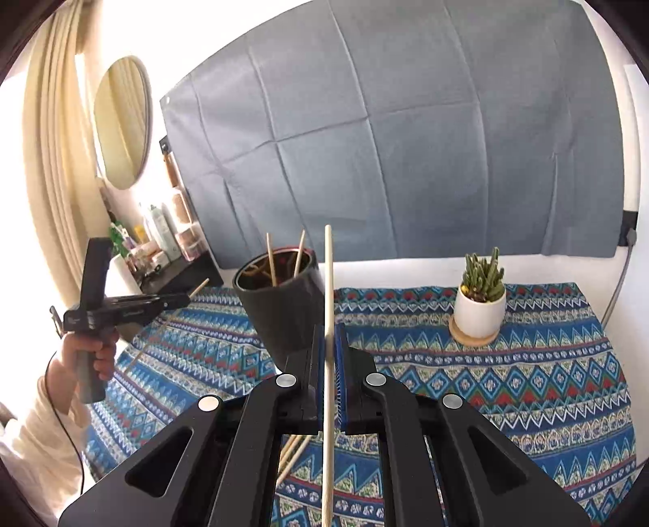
The distance between the camera and the white pot at <479, 314> comes out to 0.273 m.
The real-world distance between the white pot at <479, 314> and the dark cup at <284, 316> is approximately 0.244 m.
Along the camera's viewing axis, the round wooden coaster at <472, 341> is 0.296 m out.
The dark cup at <284, 316> has a depth from the camera of 0.273 m.
Compared with pixel <411, 386>, the table at <405, 321> is farther from the lens by 0.105 m.
Looking through the camera, the patterned blue cloth at <507, 377> is about 0.232 m away.
In camera coordinates, pixel <370, 322> has a depth of 0.407 m.
Looking through the camera, pixel <415, 276> is about 0.536 m away.
